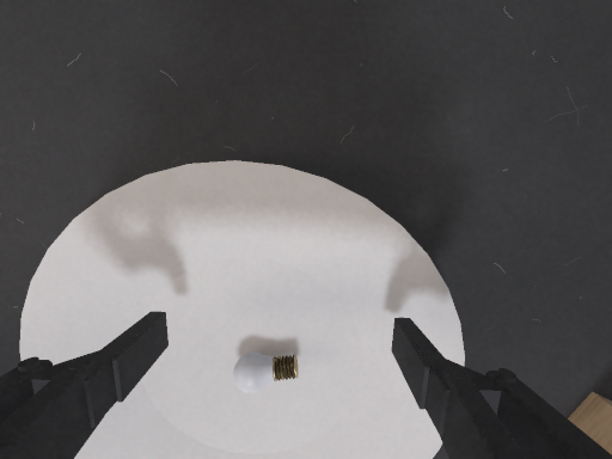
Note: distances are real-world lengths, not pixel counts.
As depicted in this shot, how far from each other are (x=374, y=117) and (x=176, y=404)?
0.643 ft

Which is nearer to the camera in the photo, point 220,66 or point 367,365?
point 220,66

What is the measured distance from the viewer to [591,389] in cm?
16.0

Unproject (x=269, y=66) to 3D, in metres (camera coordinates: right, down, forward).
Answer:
(-0.017, -0.075, 0.121)

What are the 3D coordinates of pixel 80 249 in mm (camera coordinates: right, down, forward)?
(-105, 9, 123)

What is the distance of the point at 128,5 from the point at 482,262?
0.211 m

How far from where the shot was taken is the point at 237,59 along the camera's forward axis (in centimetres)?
12.1

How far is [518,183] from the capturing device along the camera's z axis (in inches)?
5.23

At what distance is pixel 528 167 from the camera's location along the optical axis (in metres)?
0.131

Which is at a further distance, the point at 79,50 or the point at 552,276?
the point at 552,276

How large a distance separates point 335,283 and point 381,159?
0.068m

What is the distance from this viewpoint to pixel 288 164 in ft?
0.429

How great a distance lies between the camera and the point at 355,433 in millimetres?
157

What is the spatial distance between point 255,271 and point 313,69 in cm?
10.3

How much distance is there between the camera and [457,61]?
0.121 metres

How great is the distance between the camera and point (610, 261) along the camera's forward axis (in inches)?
5.58
